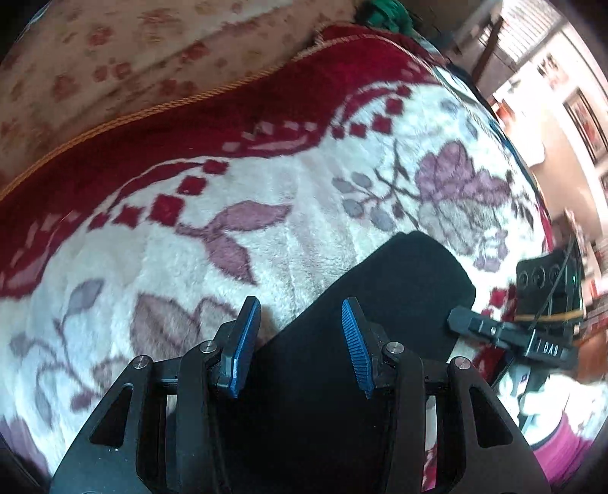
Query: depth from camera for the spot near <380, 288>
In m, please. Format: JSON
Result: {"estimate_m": 0.149}
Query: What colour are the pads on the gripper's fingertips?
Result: blue
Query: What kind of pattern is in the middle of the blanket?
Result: flowers and leaves
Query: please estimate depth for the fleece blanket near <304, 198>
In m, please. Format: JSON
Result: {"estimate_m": 0.194}
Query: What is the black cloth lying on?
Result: It is lying on a soft, thick blanket.
